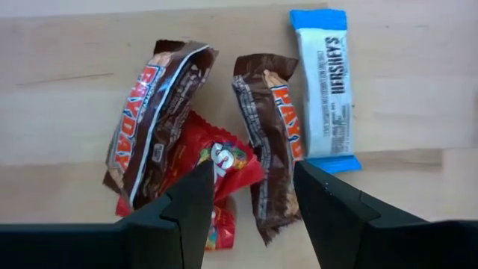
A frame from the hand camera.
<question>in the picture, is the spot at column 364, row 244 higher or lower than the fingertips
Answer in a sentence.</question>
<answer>The spot at column 364, row 244 is lower in the picture.</answer>
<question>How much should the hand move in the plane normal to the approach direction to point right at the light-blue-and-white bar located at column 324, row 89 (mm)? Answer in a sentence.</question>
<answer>The in-plane displacement from the gripper axis to the light-blue-and-white bar located at column 324, row 89 amounts to 35 millimetres to the right and 32 millimetres up.</answer>
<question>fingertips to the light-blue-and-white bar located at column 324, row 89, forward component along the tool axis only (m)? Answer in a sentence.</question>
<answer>The remaining forward travel before the fingers are even with the light-blue-and-white bar located at column 324, row 89 is 0.033 metres.</answer>
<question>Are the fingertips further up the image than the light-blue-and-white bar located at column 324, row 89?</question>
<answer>No.</answer>
